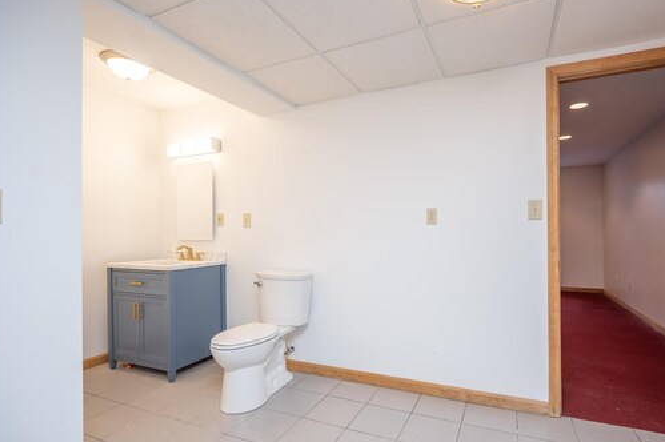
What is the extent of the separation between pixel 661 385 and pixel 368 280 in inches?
86.6

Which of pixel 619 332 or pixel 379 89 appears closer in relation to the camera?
pixel 379 89

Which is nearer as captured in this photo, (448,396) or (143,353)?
(448,396)

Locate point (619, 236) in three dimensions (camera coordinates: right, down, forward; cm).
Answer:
(428, 23, 421)

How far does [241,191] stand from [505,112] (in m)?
2.17

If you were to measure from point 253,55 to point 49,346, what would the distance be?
1707mm

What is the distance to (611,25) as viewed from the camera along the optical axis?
1488 mm

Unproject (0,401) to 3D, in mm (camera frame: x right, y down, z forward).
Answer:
(-1120, 626, 1209)

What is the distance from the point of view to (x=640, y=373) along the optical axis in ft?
6.89

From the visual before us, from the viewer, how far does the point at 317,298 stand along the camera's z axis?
2.51 metres

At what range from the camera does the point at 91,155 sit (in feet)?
9.70

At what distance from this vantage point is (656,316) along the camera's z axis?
308cm

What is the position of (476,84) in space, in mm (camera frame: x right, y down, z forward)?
(946, -876, 1992)

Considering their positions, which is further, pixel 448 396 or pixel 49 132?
pixel 448 396

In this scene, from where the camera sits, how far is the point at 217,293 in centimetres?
292

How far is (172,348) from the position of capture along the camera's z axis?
2.48m

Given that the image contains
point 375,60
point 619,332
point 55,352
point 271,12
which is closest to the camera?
point 55,352

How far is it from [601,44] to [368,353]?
7.89 feet

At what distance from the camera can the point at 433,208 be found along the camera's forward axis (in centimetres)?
210

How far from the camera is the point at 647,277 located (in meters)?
3.32

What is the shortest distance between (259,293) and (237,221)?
745 millimetres

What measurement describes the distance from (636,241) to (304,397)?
14.6 feet

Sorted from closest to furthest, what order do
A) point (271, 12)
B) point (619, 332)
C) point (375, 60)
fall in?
point (271, 12) < point (375, 60) < point (619, 332)
